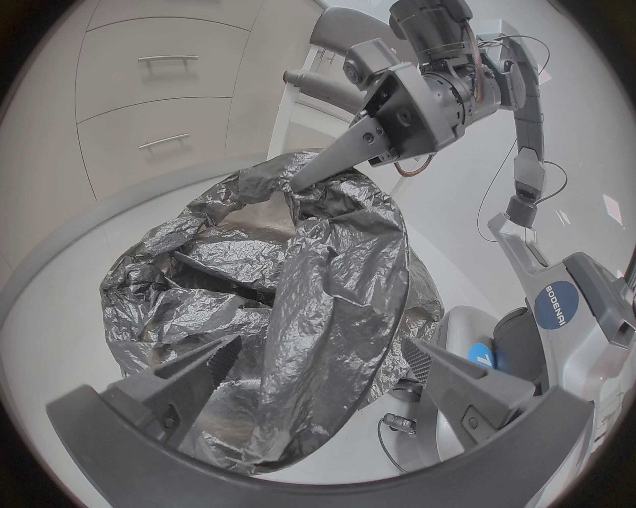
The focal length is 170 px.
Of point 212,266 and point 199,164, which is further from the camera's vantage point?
point 199,164

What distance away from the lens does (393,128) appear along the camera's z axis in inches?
3.52

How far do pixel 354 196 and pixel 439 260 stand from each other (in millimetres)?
1125

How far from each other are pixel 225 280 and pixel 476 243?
51.52 inches

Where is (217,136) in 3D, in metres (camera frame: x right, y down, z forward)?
(-0.340, -0.400, 0.459)

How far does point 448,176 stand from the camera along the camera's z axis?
2.589ft

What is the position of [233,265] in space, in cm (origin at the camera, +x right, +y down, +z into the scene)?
(-7.8, 1.0, 15.0)

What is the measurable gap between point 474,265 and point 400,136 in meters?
1.312

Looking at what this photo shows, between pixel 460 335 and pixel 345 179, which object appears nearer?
pixel 345 179

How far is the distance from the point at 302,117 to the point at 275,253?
290 mm

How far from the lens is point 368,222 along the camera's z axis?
3.76 inches

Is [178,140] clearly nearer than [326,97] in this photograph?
No

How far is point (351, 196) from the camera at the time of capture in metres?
0.103

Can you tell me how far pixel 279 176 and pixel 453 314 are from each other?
44.6 cm

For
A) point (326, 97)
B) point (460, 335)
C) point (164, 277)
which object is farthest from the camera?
point (460, 335)

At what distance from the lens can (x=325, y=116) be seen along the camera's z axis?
27.7 centimetres

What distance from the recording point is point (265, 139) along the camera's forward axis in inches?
25.31

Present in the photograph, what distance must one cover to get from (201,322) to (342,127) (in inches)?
15.13

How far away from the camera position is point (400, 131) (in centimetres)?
8.6

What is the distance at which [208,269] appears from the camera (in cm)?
14.3

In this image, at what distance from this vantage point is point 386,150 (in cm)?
10.2

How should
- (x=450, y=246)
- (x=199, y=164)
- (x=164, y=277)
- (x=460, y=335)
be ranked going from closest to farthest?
(x=164, y=277) → (x=460, y=335) → (x=199, y=164) → (x=450, y=246)

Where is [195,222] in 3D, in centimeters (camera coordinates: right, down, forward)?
(-13.4, -3.6, 16.3)
